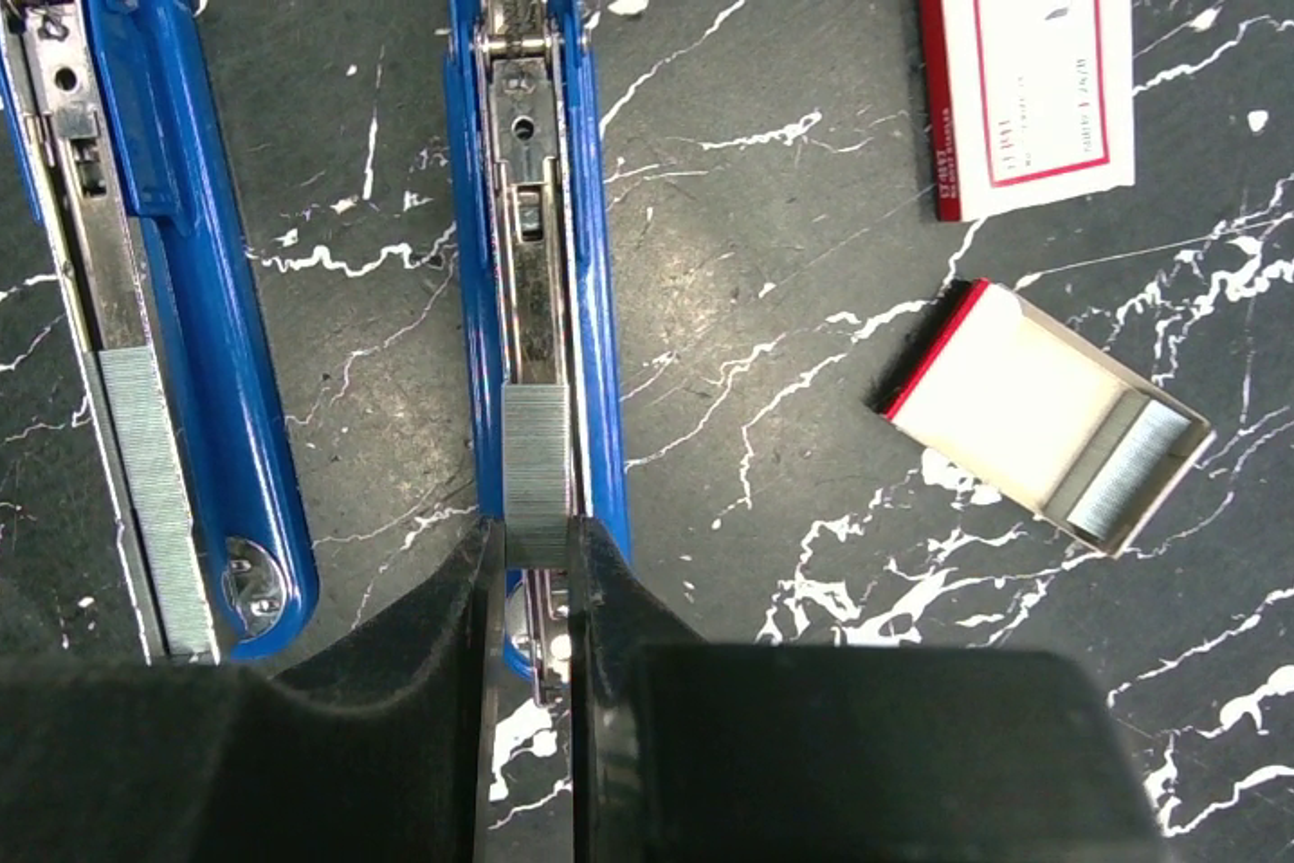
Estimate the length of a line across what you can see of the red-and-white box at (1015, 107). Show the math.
True span ≈ 4.1 cm
Endpoints: (931, 110), (1131, 105)
Span in the image = √((1131 - 931)² + (110 - 105)²) = 200 px
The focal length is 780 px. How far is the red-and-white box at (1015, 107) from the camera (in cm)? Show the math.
Distance from the camera = focal length · true span / span in the image = 780 · 4.1 / 200 = 16.0 cm
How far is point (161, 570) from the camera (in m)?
0.163
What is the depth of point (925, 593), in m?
0.205
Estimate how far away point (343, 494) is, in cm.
19.2
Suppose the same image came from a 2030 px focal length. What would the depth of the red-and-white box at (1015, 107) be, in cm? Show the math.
Distance from the camera = focal length · true span / span in the image = 2030 · 4.1 / 200 = 41.6 cm
